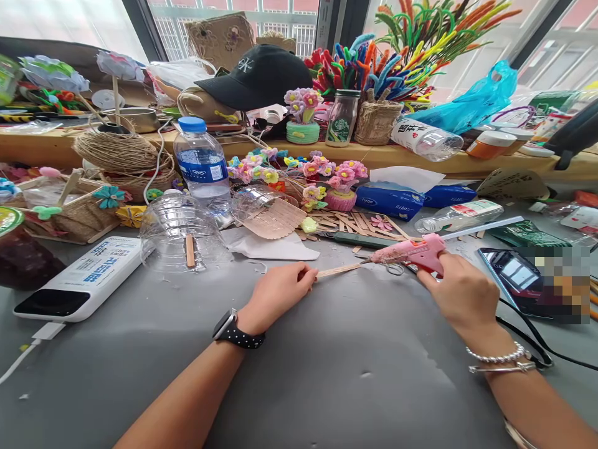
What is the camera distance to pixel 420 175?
39.0 centimetres

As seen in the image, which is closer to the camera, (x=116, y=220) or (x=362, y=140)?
(x=116, y=220)

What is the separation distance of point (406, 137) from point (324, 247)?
1.144 ft

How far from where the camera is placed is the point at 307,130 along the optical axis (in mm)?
395

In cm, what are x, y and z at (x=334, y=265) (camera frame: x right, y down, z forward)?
(5.9, 9.1, 33.0)

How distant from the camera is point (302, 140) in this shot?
0.41 meters

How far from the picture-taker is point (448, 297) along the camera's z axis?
0.739 ft

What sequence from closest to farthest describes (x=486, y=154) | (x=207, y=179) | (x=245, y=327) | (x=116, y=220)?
(x=245, y=327), (x=207, y=179), (x=116, y=220), (x=486, y=154)

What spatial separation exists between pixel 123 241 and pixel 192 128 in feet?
0.82

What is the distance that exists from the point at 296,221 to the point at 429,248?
22.0 cm

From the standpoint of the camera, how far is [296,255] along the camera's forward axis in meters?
0.34

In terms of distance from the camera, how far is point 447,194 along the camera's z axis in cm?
46.2

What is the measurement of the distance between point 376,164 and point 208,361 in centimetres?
51.5

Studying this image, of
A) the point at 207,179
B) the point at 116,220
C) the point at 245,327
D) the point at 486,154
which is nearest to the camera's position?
the point at 245,327

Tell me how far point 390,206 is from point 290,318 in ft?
1.14

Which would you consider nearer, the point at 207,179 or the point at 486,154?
the point at 207,179

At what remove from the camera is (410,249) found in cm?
27.5

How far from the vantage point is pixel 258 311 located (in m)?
0.21

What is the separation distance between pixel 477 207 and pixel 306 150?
1.298 feet

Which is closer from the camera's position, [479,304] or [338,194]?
[479,304]

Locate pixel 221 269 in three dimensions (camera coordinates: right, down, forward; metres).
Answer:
(-0.124, 0.095, 0.316)

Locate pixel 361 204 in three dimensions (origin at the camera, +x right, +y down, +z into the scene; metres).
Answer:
(0.149, -0.062, 0.464)

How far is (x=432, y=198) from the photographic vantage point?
18.80 inches
